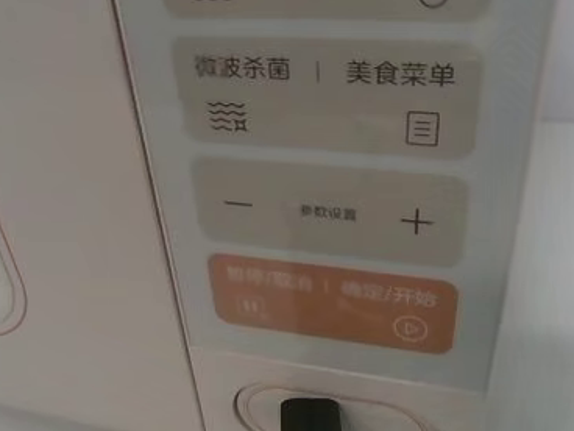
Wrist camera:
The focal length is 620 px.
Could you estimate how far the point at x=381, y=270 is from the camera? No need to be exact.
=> 14 cm
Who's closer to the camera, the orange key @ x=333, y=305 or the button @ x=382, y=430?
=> the orange key
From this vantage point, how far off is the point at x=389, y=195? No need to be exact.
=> 12 cm
